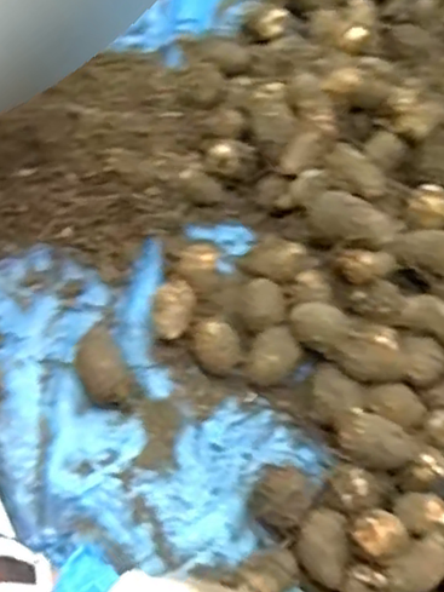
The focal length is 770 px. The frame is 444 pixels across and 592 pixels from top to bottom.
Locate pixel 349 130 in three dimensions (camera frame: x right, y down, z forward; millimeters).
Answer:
(114, -149, 707)

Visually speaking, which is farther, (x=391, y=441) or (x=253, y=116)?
(x=253, y=116)

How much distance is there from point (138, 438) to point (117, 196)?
0.214 m

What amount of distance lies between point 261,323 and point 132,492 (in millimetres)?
166

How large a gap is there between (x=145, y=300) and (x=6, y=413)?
0.144 metres

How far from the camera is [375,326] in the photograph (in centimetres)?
62.6

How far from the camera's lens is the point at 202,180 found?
0.691 m

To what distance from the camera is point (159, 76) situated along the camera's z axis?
751 mm

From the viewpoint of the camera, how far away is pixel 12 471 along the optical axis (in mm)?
569

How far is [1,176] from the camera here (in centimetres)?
66.9

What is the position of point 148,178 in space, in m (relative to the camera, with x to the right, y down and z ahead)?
(-0.067, -0.105, 0.692)

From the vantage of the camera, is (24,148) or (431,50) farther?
(431,50)

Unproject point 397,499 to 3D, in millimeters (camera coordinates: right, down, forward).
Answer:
(127, 148, 569)

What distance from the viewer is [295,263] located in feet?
2.143

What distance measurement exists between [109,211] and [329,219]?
0.627ft

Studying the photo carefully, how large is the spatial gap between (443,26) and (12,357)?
514mm

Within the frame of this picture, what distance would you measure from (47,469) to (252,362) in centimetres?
17.6

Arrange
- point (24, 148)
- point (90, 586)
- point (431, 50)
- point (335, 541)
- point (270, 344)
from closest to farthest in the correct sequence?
point (90, 586)
point (335, 541)
point (270, 344)
point (24, 148)
point (431, 50)

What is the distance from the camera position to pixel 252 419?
0.610 meters

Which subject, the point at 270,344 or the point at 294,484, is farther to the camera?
the point at 270,344

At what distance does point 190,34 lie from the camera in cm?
79.0

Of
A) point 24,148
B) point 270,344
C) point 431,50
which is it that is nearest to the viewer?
point 270,344

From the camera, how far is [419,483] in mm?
560
